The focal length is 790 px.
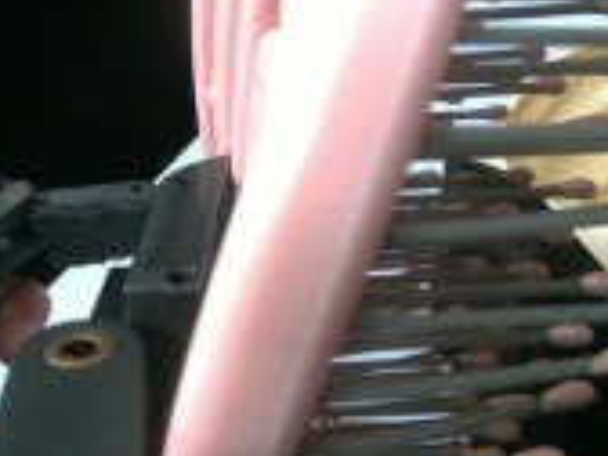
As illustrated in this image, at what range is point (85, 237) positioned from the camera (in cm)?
21.4

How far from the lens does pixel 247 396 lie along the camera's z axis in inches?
2.34

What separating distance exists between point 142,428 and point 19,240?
158mm

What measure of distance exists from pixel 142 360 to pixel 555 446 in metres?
0.041

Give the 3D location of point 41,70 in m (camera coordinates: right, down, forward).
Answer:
(-0.359, -0.215, 1.044)

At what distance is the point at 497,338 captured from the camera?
0.235 feet

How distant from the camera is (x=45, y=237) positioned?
0.213m

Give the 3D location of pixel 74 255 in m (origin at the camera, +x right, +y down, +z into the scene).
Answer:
(-0.065, 0.008, 0.217)

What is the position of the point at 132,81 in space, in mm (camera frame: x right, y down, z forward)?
(-251, -214, 1122)

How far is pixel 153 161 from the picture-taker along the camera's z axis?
3.881 feet

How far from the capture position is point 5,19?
39.15 inches

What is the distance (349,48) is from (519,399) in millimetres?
40

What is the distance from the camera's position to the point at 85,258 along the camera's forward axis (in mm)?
219

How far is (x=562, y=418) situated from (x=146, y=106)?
44.09 inches

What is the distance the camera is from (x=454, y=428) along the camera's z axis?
2.94 inches

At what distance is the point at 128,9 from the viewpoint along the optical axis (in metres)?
1.084
